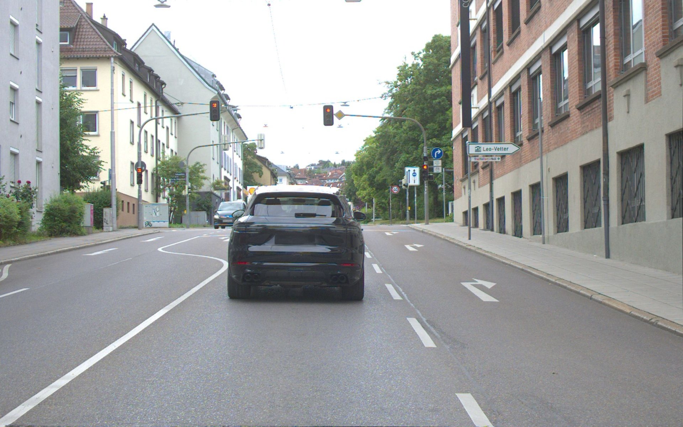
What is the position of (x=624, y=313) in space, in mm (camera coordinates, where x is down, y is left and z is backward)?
(1472, -4058, -17356)

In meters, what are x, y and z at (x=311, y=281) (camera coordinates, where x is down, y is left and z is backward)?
(0.99, 0.38, -16.75)

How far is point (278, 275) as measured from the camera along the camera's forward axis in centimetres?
1662

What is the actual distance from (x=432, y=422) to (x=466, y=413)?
1.64 feet

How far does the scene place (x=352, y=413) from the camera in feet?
28.1

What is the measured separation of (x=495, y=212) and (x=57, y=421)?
1676 inches

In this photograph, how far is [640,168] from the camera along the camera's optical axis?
26.3 metres

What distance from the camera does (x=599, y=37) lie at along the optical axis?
30.7m

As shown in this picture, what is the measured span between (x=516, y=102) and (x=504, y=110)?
292 centimetres

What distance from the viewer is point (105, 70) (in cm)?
7984

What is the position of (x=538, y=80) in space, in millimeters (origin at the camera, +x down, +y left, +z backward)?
(-4061, -6350, -38909)

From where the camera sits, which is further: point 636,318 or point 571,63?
point 571,63

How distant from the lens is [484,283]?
880 inches

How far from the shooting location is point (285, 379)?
10.1 meters

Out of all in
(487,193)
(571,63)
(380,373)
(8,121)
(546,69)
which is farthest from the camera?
(487,193)

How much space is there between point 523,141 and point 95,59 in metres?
43.8

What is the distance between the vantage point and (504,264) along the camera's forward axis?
2866 centimetres

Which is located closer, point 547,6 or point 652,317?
point 652,317

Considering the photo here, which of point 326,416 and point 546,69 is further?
point 546,69

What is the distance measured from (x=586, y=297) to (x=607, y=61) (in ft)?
37.1

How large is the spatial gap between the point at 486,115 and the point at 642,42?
83.7 feet

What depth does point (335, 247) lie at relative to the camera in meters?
16.5

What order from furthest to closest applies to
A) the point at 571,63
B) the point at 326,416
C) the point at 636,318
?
1. the point at 571,63
2. the point at 636,318
3. the point at 326,416
